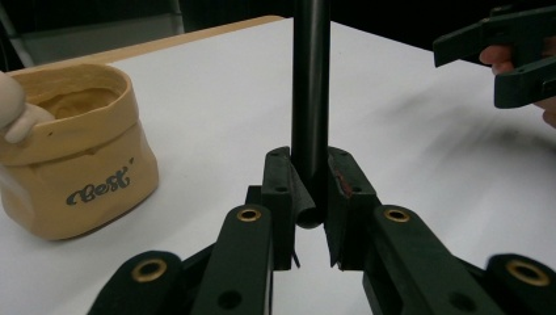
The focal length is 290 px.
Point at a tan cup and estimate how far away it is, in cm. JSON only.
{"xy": [80, 169], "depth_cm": 14.7}
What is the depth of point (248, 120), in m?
0.278
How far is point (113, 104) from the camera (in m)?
0.147
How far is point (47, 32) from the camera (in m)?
1.309
